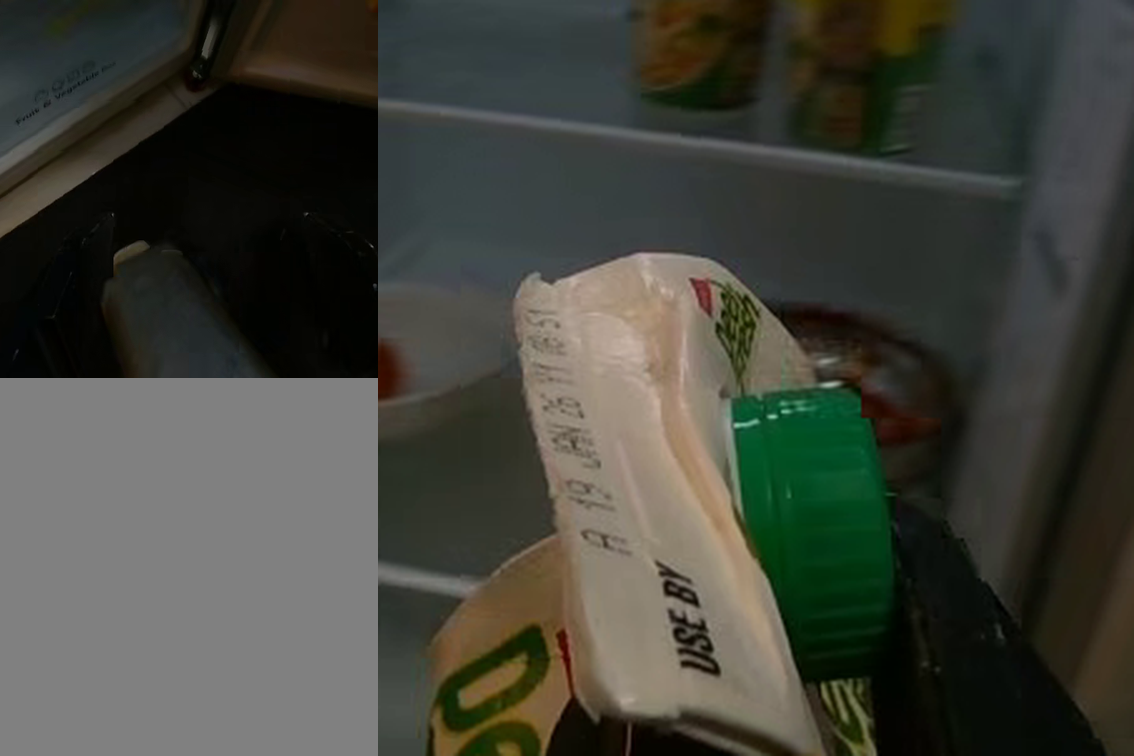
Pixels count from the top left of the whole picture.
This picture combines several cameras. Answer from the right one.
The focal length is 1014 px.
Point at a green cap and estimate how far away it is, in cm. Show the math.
Location: (809, 521)
Opposite edges: (797, 388), (841, 680)
Apparent size = sqrt((841 - 797)^2 + (680 - 388)^2) = 295 px
True size ≈ 2.6 cm
Distance from the camera = focal length * true size / apparent size = 1014 * 2.6 / 295 = 8.9 cm
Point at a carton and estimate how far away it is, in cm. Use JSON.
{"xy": [624, 729], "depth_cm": 6.8}
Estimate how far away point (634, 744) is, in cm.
6.7
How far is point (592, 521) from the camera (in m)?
0.074
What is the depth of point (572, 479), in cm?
7.7
